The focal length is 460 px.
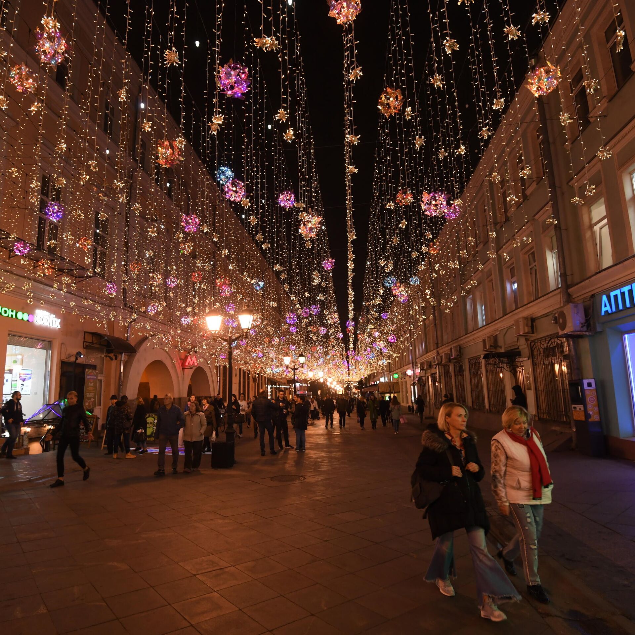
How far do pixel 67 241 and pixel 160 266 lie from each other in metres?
7.99

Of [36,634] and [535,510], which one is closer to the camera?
[36,634]

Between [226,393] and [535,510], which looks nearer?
[535,510]

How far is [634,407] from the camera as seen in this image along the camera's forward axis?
37.4 feet

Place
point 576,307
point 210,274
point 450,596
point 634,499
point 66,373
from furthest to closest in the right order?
point 210,274, point 66,373, point 576,307, point 634,499, point 450,596

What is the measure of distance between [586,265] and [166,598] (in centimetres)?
1298

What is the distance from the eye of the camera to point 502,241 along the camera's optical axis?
19406 millimetres

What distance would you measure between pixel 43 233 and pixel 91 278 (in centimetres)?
297

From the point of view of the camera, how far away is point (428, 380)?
1442 inches

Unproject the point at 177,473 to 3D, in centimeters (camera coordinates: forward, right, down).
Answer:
(1095, -332, 369)

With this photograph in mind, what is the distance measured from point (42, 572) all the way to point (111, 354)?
14887 millimetres

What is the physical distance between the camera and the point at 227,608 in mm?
3910

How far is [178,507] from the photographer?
7.47m

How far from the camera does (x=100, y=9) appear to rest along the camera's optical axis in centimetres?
1702

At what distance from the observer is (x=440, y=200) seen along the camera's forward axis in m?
16.1

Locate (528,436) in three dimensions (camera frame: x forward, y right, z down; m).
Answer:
(4.43, 2.01, 1.14)

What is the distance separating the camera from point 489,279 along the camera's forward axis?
859 inches

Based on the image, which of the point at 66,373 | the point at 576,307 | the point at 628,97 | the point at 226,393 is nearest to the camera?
the point at 628,97

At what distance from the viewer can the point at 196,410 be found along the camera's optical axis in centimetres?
1177

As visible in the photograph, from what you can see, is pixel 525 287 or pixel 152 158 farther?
pixel 152 158

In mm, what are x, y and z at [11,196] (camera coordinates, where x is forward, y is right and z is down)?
(13070, -8629, -3421)

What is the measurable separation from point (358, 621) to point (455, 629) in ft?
2.43

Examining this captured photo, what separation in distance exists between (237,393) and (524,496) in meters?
35.8
